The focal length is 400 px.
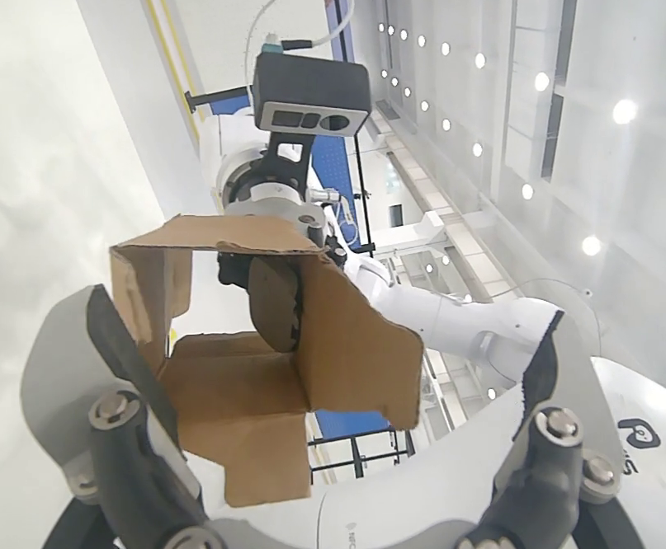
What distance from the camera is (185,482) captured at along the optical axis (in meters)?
0.074

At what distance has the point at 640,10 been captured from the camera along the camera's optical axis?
3.549 m

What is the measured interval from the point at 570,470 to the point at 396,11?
855.7 cm

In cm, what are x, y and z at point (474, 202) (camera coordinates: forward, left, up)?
(667.7, -240.7, 122.4)

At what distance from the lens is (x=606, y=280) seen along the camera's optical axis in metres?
4.497

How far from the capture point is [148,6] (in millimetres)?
2444

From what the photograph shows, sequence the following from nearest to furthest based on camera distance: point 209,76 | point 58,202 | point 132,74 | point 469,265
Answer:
point 58,202 < point 132,74 < point 209,76 < point 469,265

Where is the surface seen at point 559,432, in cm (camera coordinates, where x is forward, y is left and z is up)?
(7.4, -4.5, -3.1)

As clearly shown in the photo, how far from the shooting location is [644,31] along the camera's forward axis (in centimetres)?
357.1

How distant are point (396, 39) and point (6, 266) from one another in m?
8.362

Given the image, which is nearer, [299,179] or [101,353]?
[101,353]

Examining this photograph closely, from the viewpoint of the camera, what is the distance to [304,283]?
19.7 cm

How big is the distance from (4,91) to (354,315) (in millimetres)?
411

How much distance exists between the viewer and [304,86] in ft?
0.738

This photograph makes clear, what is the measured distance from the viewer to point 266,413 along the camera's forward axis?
0.180 m

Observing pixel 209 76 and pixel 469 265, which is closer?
pixel 209 76

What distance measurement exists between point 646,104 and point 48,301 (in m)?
5.005
